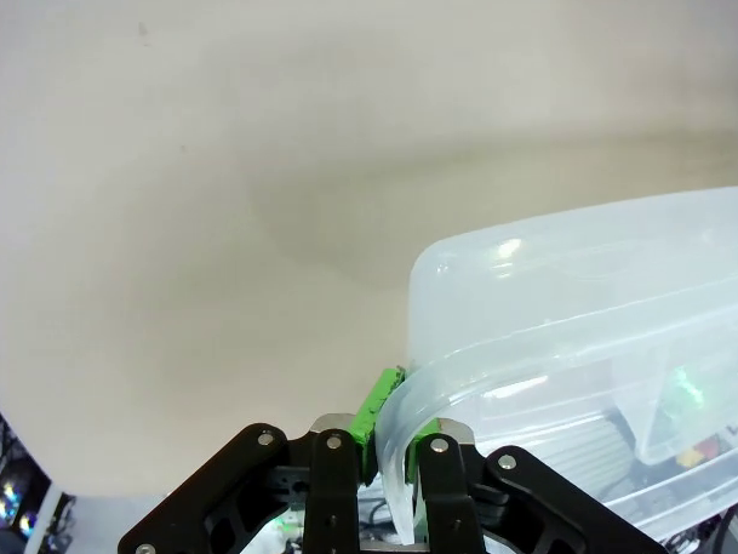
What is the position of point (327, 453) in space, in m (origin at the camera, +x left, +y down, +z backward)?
(0.011, 0.045, -0.105)

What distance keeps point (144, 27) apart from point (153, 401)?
31.6 cm

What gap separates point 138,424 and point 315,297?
9.02 inches

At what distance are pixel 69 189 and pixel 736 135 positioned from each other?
23.56 inches

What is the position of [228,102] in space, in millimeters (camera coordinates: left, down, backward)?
(94, -117, -270)

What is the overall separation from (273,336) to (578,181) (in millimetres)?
276

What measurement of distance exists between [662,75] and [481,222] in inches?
8.27

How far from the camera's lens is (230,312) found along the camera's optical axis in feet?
1.097

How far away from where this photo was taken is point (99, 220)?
0.290 metres

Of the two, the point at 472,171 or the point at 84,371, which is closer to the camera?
the point at 472,171

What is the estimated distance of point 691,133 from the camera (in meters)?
0.307

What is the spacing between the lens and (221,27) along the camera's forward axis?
0.811 feet

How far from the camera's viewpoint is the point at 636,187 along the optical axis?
1.064 feet

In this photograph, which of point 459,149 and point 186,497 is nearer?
point 186,497

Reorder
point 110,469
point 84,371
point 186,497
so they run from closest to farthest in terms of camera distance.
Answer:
1. point 186,497
2. point 84,371
3. point 110,469

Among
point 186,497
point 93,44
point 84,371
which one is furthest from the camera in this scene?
point 84,371

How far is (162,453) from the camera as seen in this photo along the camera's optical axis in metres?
0.393

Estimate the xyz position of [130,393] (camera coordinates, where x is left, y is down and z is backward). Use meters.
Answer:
(0.223, 0.107, -0.358)

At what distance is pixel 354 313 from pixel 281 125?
0.503 feet

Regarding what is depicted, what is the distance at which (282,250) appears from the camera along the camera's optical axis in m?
0.318

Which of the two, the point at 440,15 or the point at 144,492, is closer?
the point at 440,15

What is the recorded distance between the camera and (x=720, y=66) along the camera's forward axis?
0.280 m

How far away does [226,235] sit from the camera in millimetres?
308
